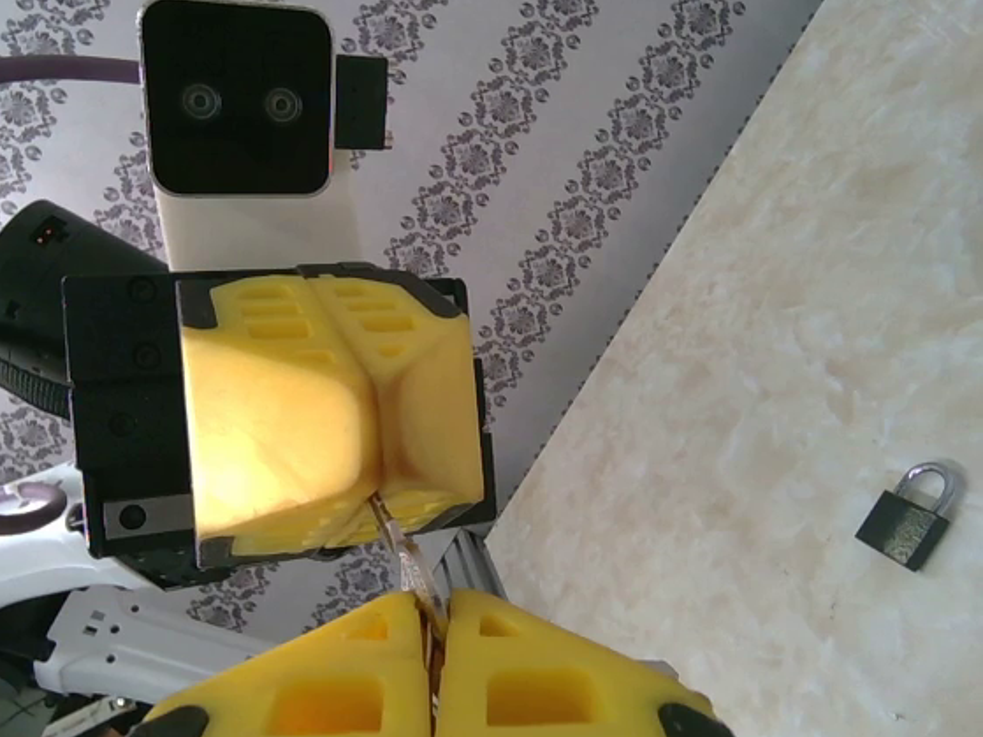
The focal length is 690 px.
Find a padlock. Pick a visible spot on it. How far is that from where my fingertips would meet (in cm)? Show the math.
Where the fingertips would meet: at (425, 631), depth ≈ 9.3 cm
Padlock: at (899, 528), depth ≈ 32.5 cm
Ahead = object depth − fingertip depth = 32.5 − 9.3 = 23.2 cm
Right of the fingertips ≈ 22.7 cm
Down from the fingertips ≈ 4.0 cm
Distance = √(ahead² + right² + down²) = √(23.2² + 22.7² + 4.0²) = 32.7 cm
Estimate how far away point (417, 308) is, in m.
0.130
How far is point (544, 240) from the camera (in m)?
0.745
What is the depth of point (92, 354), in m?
0.154
